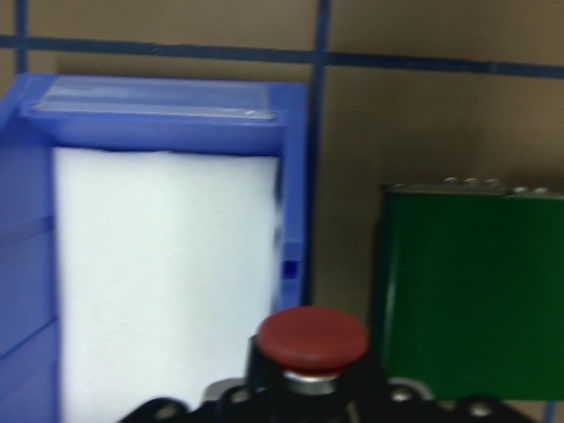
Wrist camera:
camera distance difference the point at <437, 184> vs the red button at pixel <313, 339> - 21 centimetres
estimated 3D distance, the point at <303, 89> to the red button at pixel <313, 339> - 20 centimetres
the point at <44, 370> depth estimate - 29 centimetres
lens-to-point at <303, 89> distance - 29 centimetres
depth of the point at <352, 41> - 33 centimetres
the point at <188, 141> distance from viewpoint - 29 centimetres
